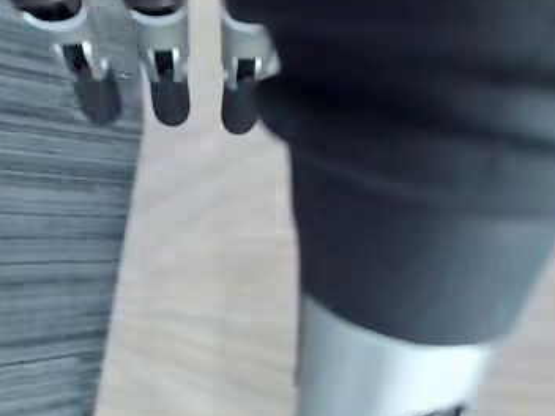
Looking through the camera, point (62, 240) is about 23.5 inches away.
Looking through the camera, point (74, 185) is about 24.5 inches away.
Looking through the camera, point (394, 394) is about 2.5 inches away.
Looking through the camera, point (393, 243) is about 2.3 inches away.
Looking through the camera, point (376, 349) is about 2.4 inches away.
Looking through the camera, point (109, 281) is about 24.7 inches away.
